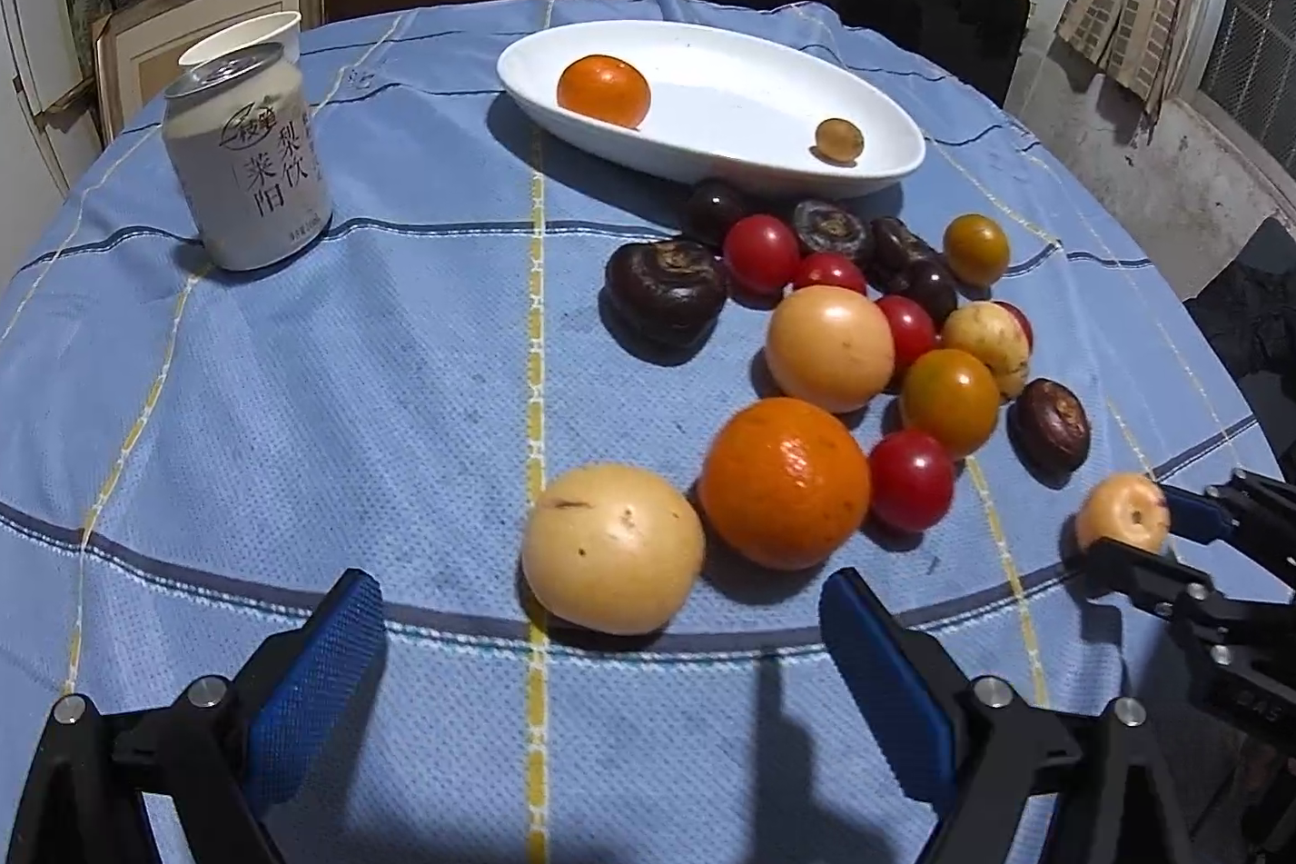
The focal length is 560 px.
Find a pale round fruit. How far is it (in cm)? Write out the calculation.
Location: (615, 540)
Edges: (529, 519), (697, 575)
Span in the image = √((697 − 529)² + (575 − 519)²) = 177 px
Physical span ≈ 4.0 cm
Distance from the camera = focal length × physical span / span in the image = 560 × 4.0 / 177 = 12.7 cm
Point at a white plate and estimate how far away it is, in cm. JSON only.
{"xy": [736, 109], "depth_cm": 31.1}
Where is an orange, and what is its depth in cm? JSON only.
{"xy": [786, 478], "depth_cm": 12.3}
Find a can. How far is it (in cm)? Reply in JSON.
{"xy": [236, 122], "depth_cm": 15.0}
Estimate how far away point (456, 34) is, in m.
0.406
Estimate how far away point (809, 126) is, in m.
0.307
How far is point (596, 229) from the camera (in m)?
0.225
